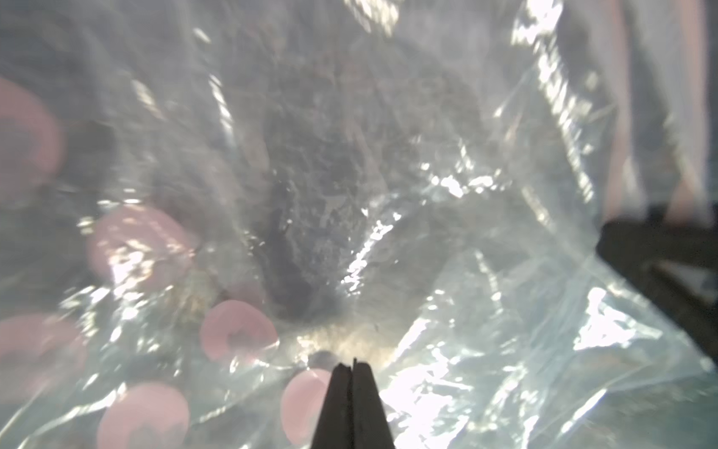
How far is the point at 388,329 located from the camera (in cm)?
12.1

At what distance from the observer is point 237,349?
106mm

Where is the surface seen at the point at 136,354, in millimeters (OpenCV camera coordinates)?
(-79, 43, 97)

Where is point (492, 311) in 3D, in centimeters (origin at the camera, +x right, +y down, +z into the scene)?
(6.0, 3.7, 13.3)

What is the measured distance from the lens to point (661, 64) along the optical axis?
127 mm

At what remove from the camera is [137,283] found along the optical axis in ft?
0.301

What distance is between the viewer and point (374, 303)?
0.117 m

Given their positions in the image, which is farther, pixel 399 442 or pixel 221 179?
pixel 399 442

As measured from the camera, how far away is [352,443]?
0.220 ft

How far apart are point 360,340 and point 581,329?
115mm

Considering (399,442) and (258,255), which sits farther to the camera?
(399,442)

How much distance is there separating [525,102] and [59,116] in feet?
0.510

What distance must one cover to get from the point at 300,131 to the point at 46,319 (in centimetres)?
10.0

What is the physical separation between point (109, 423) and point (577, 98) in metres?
0.214

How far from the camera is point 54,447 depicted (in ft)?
0.317

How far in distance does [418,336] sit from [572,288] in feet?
0.261

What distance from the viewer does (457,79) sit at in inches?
4.12

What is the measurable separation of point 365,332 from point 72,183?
110 millimetres

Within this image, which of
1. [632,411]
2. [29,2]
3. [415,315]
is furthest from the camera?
[632,411]

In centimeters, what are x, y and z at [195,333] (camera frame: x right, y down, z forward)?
(-5.9, 3.7, 10.1)

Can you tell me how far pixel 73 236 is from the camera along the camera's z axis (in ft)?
0.276

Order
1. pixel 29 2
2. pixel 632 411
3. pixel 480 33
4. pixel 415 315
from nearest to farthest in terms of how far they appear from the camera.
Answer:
pixel 29 2
pixel 480 33
pixel 415 315
pixel 632 411

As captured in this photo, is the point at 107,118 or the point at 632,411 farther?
the point at 632,411
